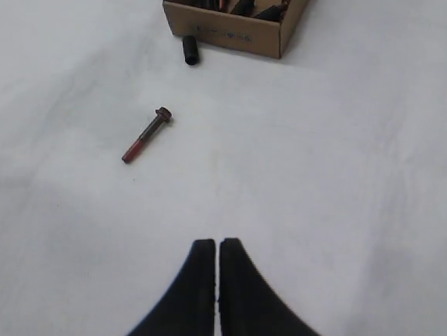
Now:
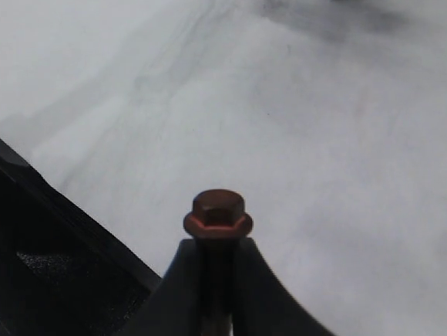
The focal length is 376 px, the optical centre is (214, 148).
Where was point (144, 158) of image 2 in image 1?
[1, 246]
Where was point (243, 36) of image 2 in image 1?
[105, 112]
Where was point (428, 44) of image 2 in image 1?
[260, 105]
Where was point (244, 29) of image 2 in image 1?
[105, 105]
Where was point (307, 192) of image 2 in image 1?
[176, 249]
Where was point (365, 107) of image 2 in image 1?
[218, 162]
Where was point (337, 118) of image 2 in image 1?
[196, 175]
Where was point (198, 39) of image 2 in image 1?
[59, 117]
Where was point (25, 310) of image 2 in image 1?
out of view
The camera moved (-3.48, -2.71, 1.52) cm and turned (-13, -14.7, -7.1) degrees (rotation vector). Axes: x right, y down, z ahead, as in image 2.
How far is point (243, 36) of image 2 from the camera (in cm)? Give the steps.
Match in image 1: (105, 112)
Lens distortion: small
Without the rotation = (105, 112) rotated by (13, 14.7, 7.1) degrees = (212, 18)
Disparity in x = 212 − 243 = -31 px
Pixels from centre = 212 − 214 = -2 px
Depth = (focal length × move right − pixels from centre × move ahead) / disparity = (376 × (-3.48) − (-2) × 1.52) / (-31) = (-1308.48 − (-3.04)) / (-31) = -1305.44 / (-31) = 42.1 cm
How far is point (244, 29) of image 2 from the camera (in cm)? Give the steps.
Match in image 1: (105, 105)
Lens distortion: small
Without the rotation = (105, 105) rotated by (13, 14.7, 7.1) degrees = (213, 10)
Disparity in x = 213 − 244 = -31 px
Pixels from centre = 213 − 214 = -1 px
Depth = (focal length × move right − pixels from centre × move ahead) / disparity = (376 × (-3.48) − (-1) × 1.52) / (-31) = (-1308.48 − (-1.52)) / (-31) = -1306.96 / (-31) = 42.2 cm
